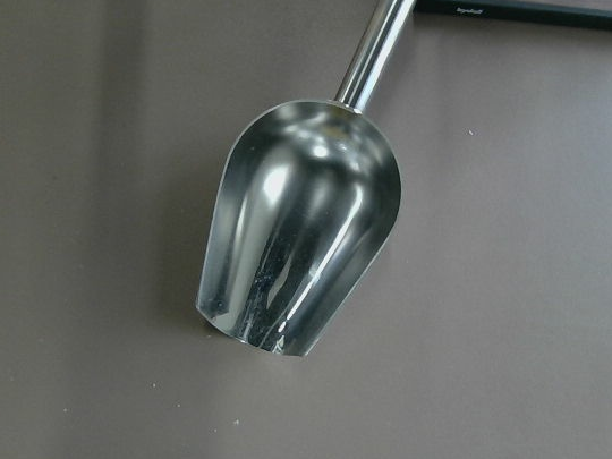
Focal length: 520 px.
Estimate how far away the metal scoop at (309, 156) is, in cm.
28.2
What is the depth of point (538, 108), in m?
0.329
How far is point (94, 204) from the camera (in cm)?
31.5
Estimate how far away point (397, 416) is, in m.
0.322
